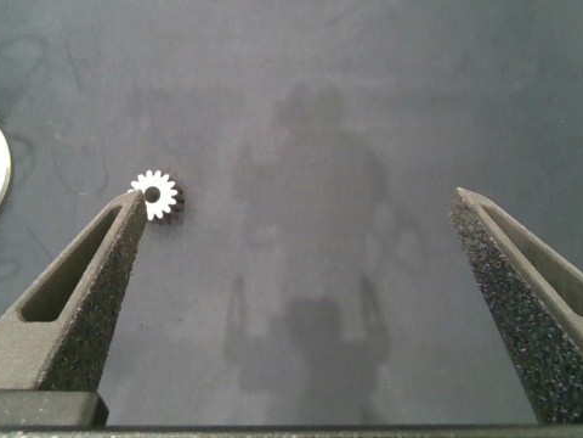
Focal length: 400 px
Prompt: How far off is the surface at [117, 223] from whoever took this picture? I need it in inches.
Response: 4.0 in

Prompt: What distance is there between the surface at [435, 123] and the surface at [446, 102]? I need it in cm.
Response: 2.2 cm

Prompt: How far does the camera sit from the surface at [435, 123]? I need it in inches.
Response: 14.1 in

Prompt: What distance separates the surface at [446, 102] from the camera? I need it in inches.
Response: 14.2 in

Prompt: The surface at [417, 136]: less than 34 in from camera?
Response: yes

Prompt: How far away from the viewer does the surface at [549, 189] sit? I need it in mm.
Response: 347 mm

